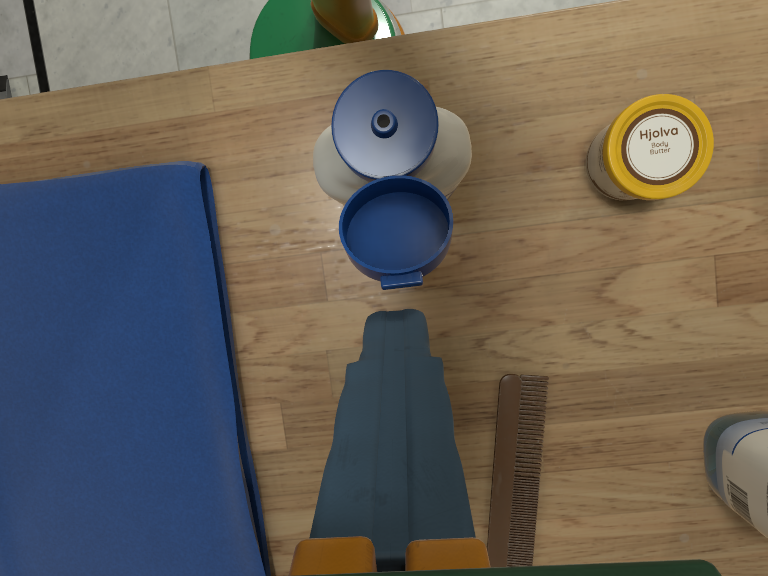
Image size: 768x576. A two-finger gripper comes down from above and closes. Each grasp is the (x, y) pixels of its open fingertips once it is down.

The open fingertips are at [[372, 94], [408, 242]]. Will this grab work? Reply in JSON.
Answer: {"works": false, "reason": "too_narrow"}

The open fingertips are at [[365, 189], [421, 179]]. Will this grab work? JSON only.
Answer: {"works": false, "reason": "too_narrow"}

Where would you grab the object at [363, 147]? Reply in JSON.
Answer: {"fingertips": [[320, 192], [468, 176]]}

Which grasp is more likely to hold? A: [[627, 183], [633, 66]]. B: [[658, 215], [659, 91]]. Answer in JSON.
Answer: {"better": "B", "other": "finger_hits_object"}

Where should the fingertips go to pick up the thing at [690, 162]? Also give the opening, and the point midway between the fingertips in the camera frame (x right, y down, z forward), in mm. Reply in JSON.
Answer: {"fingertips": [[616, 98], [656, 212]], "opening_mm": 90, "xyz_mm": [189, -98, 336]}

